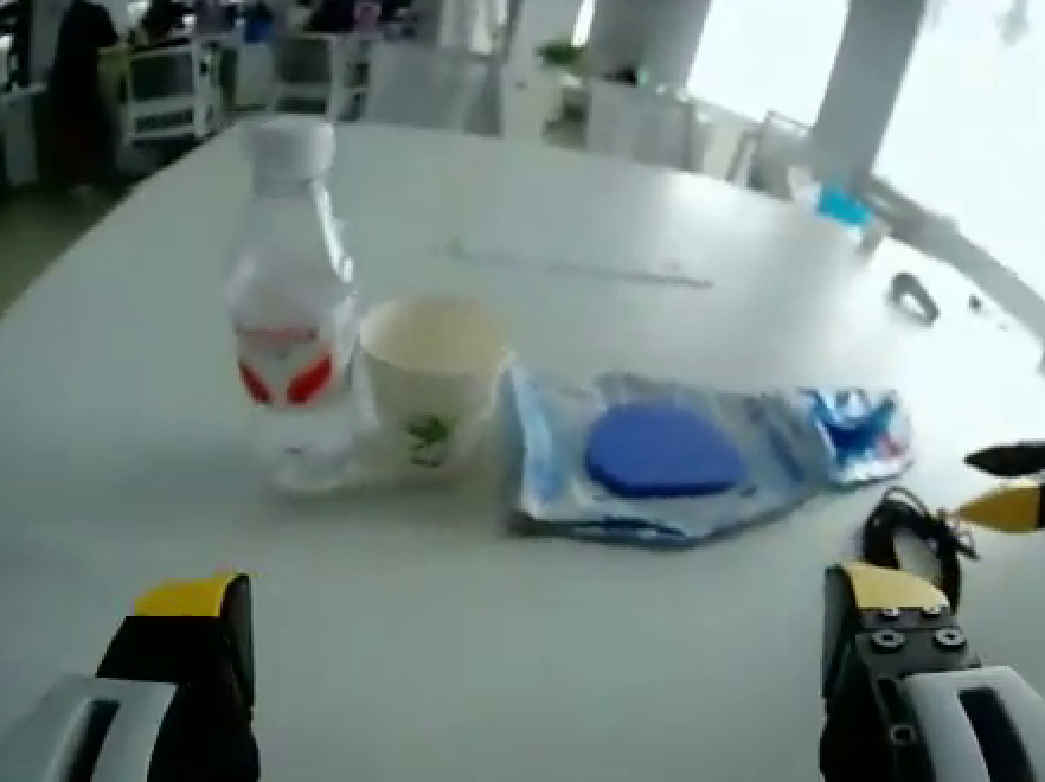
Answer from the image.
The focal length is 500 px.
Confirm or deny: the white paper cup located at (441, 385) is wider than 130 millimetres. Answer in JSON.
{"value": false}

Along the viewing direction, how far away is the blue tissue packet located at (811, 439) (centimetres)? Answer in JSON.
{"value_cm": 32.2}

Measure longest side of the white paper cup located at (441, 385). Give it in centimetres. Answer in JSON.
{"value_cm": 9.1}

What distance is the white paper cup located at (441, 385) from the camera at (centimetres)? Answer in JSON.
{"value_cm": 21.5}

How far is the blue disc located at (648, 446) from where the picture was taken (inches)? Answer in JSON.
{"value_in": 11.8}

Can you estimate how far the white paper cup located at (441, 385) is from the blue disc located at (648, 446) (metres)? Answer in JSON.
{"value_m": 0.147}

